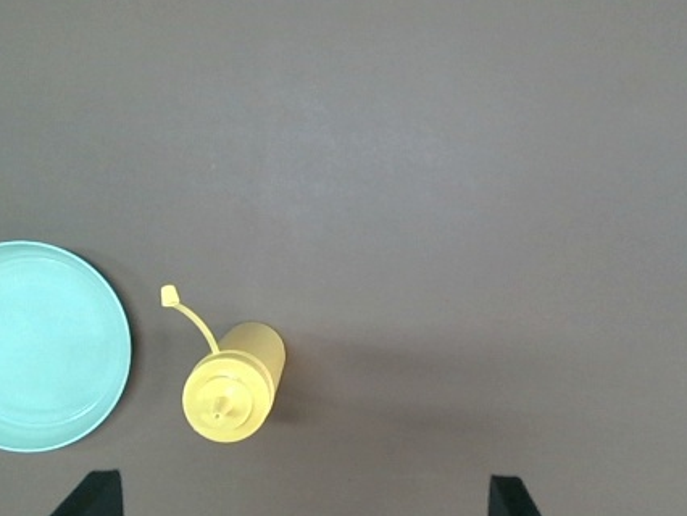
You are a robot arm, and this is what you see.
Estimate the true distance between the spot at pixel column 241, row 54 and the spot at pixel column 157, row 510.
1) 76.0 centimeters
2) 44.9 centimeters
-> 2
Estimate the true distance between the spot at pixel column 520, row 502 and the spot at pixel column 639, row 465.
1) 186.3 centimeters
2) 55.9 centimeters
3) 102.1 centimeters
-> 2
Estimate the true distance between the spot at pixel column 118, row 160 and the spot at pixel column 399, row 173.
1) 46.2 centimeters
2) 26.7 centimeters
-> 2
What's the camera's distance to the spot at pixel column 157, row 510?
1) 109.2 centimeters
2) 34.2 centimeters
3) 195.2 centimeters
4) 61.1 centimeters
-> 4
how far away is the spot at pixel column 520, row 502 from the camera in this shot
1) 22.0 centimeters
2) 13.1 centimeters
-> 2
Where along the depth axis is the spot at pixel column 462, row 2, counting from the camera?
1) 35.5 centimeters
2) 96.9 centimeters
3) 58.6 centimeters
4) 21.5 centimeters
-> 3
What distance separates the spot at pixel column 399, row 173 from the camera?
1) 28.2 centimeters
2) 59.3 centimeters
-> 2
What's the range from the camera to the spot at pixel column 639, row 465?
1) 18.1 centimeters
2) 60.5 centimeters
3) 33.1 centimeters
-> 2
